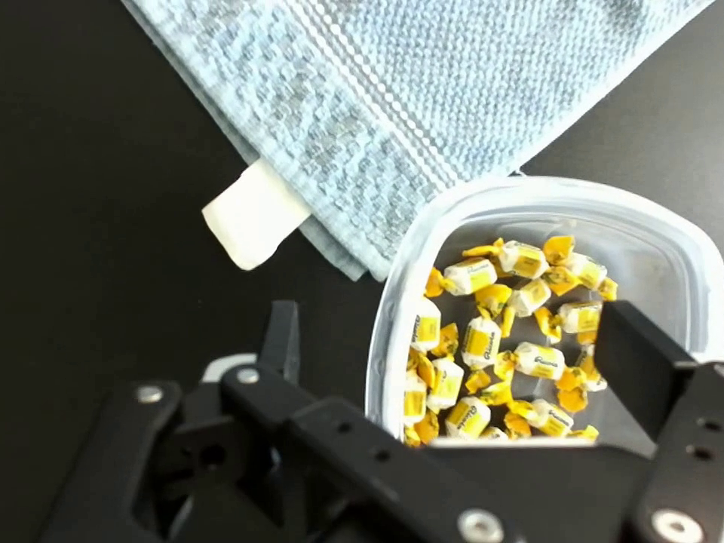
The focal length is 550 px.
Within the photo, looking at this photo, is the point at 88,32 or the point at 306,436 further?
the point at 88,32

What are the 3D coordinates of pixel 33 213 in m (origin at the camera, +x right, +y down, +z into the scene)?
(-0.139, -0.025, 0.230)

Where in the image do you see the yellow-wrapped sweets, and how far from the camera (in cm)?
(483, 343), 27.8 cm

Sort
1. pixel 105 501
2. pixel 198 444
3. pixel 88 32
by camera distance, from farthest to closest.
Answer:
pixel 88 32, pixel 198 444, pixel 105 501

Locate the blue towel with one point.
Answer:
(403, 105)

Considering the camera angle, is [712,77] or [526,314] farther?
[712,77]

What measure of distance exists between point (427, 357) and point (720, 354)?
137mm

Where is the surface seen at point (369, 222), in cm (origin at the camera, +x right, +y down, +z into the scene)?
(0.4, -2.3, 26.6)

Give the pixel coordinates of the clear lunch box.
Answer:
(648, 265)

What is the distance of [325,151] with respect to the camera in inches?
10.09

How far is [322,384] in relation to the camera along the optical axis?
27.2cm

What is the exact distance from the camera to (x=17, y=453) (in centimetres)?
23.8

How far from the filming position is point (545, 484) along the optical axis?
0.09m

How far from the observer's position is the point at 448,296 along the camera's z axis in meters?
0.29

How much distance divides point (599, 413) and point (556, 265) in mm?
91

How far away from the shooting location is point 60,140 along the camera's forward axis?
23.1 centimetres

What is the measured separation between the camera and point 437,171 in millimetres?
275

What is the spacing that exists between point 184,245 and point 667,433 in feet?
0.68

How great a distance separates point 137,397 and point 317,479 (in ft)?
0.13

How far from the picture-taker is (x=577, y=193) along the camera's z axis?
24.4 cm
